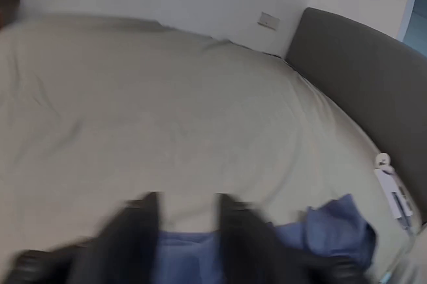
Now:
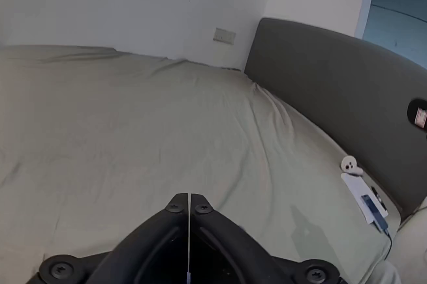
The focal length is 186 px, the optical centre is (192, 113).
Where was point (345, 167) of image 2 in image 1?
[378, 163]
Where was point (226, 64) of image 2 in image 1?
[268, 50]
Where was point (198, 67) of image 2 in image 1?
[241, 50]
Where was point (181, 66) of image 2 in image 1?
[225, 47]
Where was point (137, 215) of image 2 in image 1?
[209, 185]
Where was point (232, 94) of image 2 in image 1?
[277, 79]
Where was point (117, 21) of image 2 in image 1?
out of view
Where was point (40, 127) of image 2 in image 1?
[95, 91]
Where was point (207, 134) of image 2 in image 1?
[262, 113]
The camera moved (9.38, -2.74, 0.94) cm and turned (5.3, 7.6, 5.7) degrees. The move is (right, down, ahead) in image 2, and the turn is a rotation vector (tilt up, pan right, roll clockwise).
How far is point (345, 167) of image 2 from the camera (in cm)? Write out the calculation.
In image 1: (378, 163)
Lens distortion: too large to triangulate
Depth ≈ 51.8 cm
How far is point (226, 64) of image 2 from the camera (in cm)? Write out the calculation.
In image 1: (268, 50)
Lens distortion: too large to triangulate
Depth ≈ 148.3 cm
